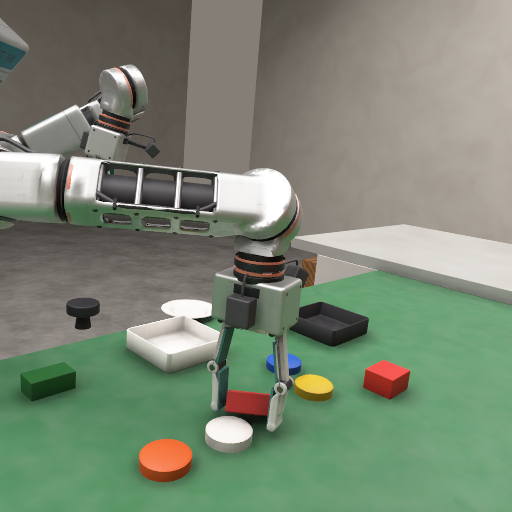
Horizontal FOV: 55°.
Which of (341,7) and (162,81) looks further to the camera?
(162,81)

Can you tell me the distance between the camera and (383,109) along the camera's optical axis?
5.26m

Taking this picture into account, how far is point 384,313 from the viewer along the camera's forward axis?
1.17 meters

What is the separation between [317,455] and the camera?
602mm

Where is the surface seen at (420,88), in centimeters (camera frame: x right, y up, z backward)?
(167.4, 170.4, -495.6)

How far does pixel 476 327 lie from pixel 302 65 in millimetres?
5415

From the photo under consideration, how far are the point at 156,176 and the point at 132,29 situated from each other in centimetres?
209.7

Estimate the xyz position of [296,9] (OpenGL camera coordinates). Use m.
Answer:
(0.492, 2.994, -5.916)

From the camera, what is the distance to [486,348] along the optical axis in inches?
39.55

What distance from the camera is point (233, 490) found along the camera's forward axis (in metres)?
0.53

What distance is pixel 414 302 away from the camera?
128.3cm

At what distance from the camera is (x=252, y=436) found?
630 mm

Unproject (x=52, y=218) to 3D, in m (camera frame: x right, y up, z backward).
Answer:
(-0.222, 0.041, -0.531)

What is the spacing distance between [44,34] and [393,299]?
626.6 centimetres

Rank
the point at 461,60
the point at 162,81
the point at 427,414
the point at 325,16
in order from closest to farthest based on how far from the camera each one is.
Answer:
the point at 427,414
the point at 461,60
the point at 325,16
the point at 162,81

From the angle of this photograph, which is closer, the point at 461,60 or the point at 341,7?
the point at 461,60

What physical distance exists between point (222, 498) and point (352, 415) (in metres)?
0.26

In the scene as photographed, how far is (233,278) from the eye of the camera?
59.2 centimetres

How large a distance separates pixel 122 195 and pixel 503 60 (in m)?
4.85

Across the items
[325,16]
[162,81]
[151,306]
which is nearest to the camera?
[151,306]

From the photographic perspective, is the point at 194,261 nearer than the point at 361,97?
Yes

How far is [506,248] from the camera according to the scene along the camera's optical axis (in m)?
2.02

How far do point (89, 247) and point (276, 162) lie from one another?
104.06 inches
